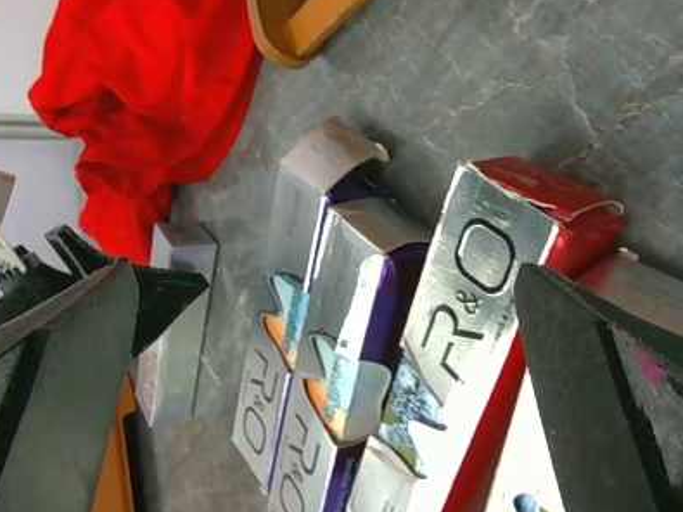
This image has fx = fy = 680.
If the red cloth seen at (147,80) were dragged vertically to the bottom of the photo, would the bottom-left quarter contain it?
yes
For a narrow frame that holds only half the photo, right or left, which half should go in so the red cloth seen at (147,80) is excluded?
right
